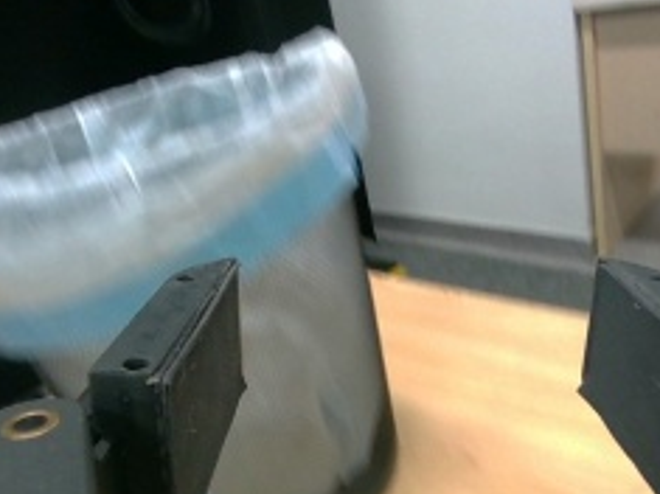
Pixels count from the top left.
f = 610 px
Quick one: depth of the spot at pixel (554,110)? Round it.
roughly 1.5 m
Looking at this photo, what's the depth of the spot at pixel (520,158)? Round it.
roughly 1.7 m
Which is further into the scene, the spot at pixel (172,91) or the spot at pixel (102,167)?
the spot at pixel (172,91)
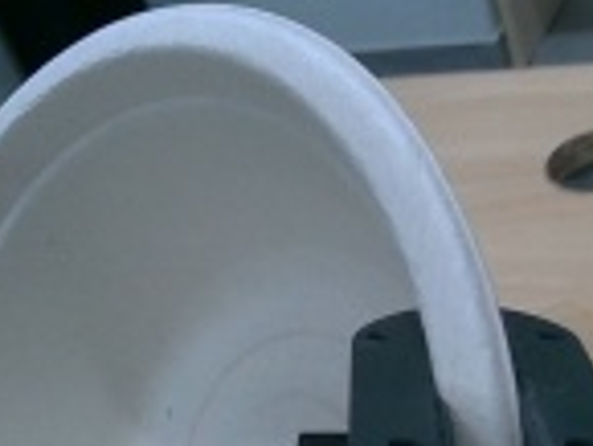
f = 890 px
Quick one: depth of the spot at pixel (574,173)? Round it.
roughly 0.4 m
Looking at this photo, what's the depth of the spot at pixel (541,26)? Round it.
roughly 1.8 m
Which is further into the scene, the spot at pixel (460,67) or the spot at pixel (562,190)?
the spot at pixel (460,67)
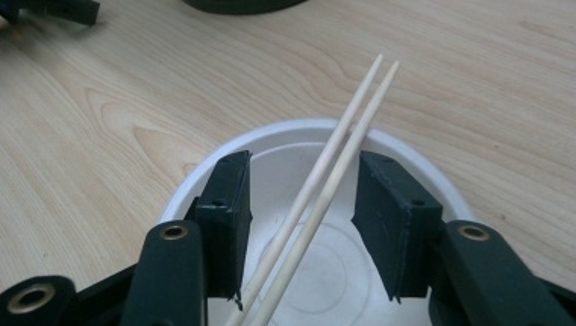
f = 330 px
Quick one: depth of the spot at pixel (188,70)? Round it.
roughly 0.3 m
Looking at this photo, what's the depth of the spot at pixel (44,49)? Round it.
roughly 0.3 m
Which is further into the scene, the spot at pixel (437,253) or the spot at pixel (303,100)?
the spot at pixel (303,100)
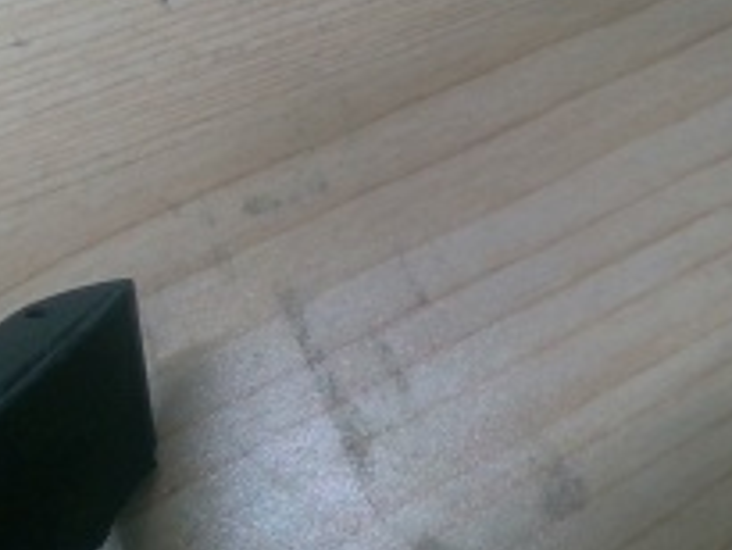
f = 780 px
Quick one: depth of the spot at pixel (580,487)? Round it.
roughly 0.1 m
Looking at this photo, what's the depth of the spot at pixel (544,226)? Round it.
roughly 0.1 m
Which is further into the scene, the spot at pixel (155,262) or the spot at pixel (55,387)?
the spot at pixel (155,262)
